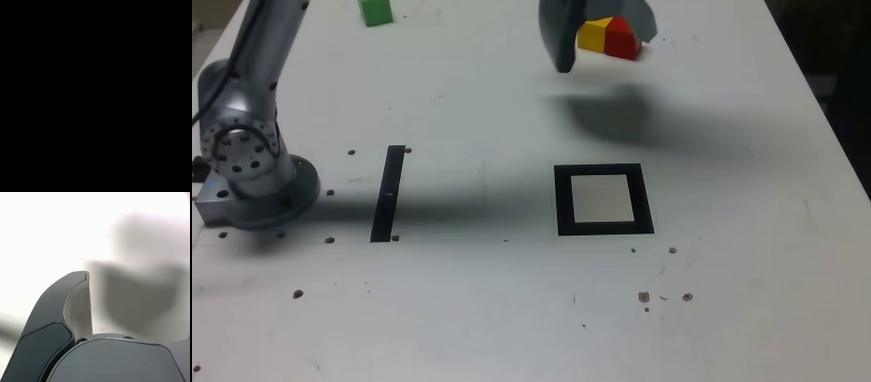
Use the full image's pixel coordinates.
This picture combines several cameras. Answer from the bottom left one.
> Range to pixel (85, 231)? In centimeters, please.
About 18.3 cm from the camera.
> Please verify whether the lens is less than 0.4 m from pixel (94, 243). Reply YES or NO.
YES
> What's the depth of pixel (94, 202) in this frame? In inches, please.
Roughly 6.6 in from the viewpoint.
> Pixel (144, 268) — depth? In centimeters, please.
It's 19.3 cm away.
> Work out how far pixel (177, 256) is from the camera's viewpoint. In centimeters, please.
Estimated at 18.0 cm.
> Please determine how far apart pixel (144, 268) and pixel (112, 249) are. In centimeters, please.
Straight line: 4.6 cm.
